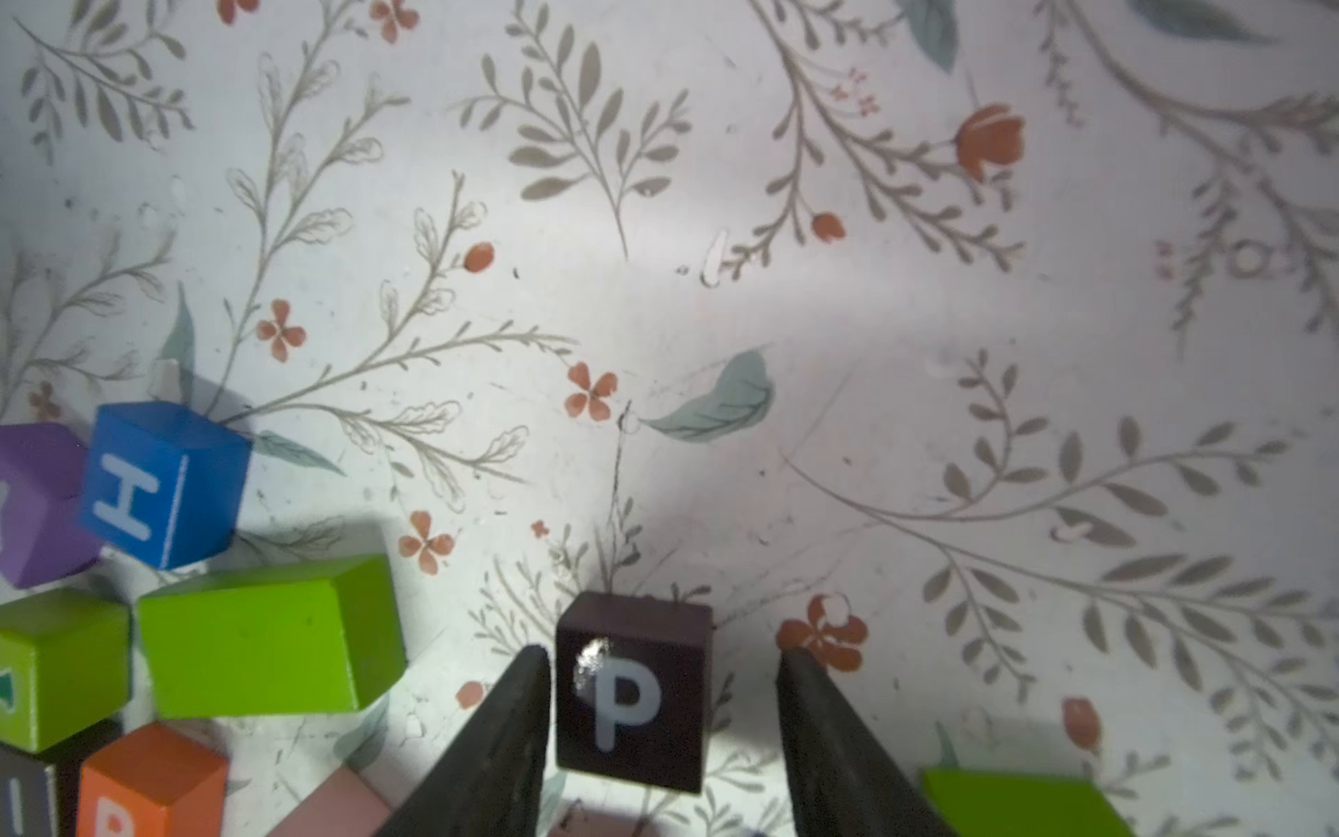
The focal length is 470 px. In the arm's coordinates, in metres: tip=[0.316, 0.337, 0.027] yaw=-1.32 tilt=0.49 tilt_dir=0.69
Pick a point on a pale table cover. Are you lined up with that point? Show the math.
Pale table cover: at (798, 303)
Where the gripper would land: (665, 680)
Error right in the picture ≈ 0.025 m
Error up in the picture ≈ 0.071 m
Picture right, in the arm's axes = (cos(yaw), sin(yaw)) = (cos(-1.32), sin(-1.32)) = (0.248, -0.969)
Picture up, in the arm's axes = (-sin(yaw), cos(yaw)) = (0.969, 0.248)
Move = error right × picture right + error up × picture up = 0.025 × (0.248, -0.969) + 0.071 × (0.969, 0.248) = (0.075, -0.007) m
Target = tip + move = (0.316, 0.337) + (0.075, -0.007) = (0.391, 0.330) m
Distance to move = √(0.075² + (-0.007)²) = 0.075 m
Lined up (within 0.02 m)? 0.075 ≥ 0.02, so no
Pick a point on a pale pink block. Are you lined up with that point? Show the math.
Pale pink block: at (329, 809)
Where the gripper would land: (665, 680)
Error right in the picture ≈ -0.082 m
Error up in the picture ≈ -0.040 m
Picture right, in the arm's axes = (cos(yaw), sin(yaw)) = (cos(-1.32), sin(-1.32)) = (0.248, -0.969)
Picture up, in the arm's axes = (-sin(yaw), cos(yaw)) = (0.969, 0.248)
Move = error right × picture right + error up × picture up = -0.082 × (0.248, -0.969) + (-0.040) × (0.969, 0.248) = (-0.059, 0.070) m
Target = tip + move = (0.316, 0.337) + (-0.059, 0.070) = (0.257, 0.407) m
Distance to move = √((-0.059)² + 0.070²) = 0.092 m
Lined up (within 0.02 m)? 0.092 ≥ 0.02, so no
